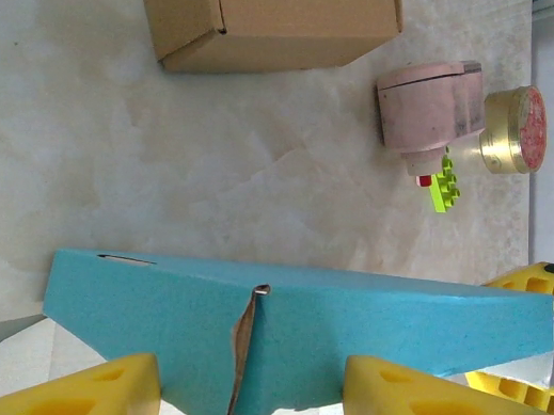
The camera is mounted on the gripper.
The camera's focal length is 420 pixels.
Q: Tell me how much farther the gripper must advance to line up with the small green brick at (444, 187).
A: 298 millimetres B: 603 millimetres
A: A
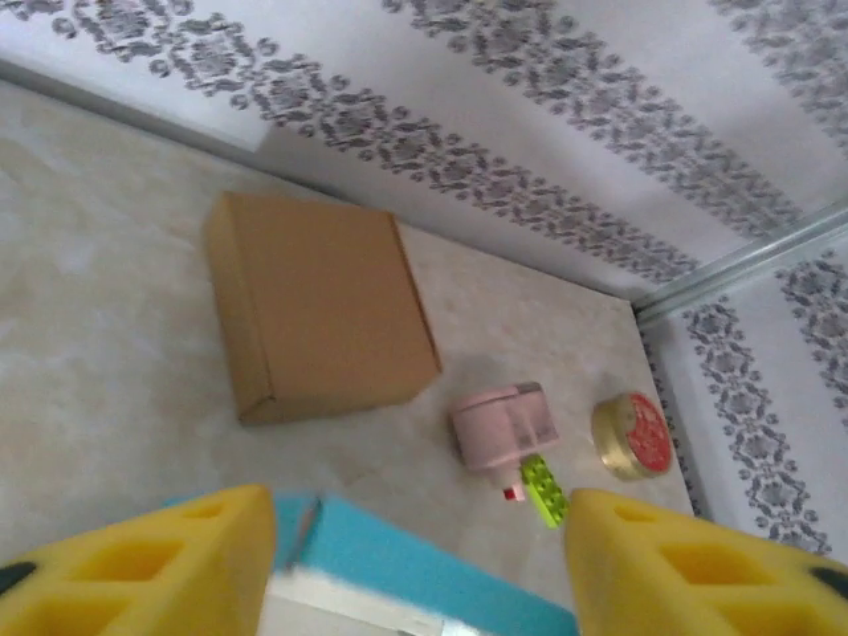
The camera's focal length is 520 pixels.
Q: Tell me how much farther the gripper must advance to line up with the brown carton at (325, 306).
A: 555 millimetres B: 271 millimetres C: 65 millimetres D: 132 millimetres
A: B
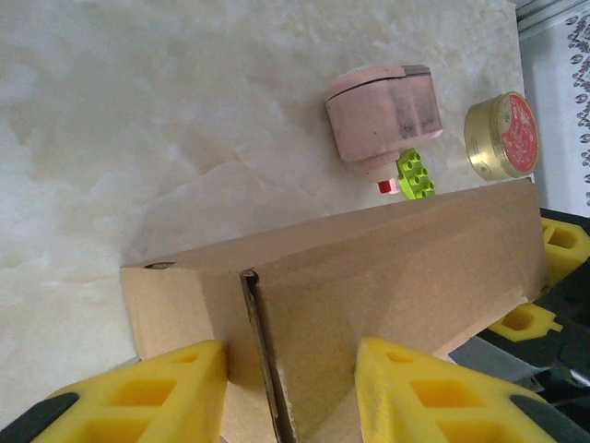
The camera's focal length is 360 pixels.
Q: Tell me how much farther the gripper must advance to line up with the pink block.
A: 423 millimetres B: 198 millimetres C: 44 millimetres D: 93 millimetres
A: B
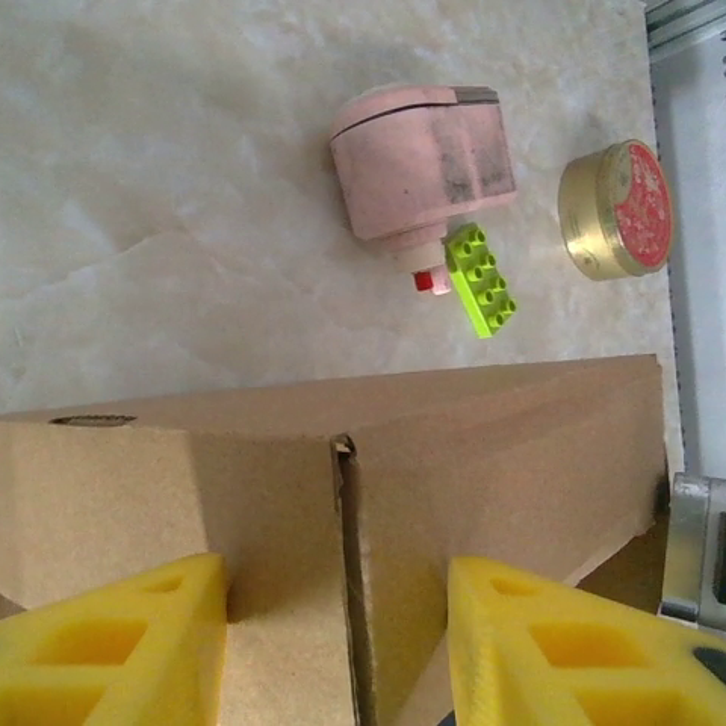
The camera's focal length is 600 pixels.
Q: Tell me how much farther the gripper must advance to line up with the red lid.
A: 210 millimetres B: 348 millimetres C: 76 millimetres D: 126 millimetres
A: B
